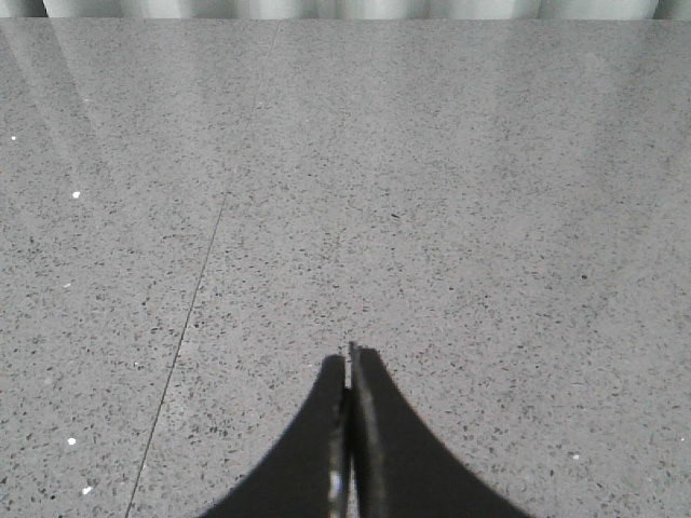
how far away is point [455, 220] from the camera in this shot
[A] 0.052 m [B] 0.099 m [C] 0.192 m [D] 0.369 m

D

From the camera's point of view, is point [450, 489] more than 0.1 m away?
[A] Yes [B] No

B

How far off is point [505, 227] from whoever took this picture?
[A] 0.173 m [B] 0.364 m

B

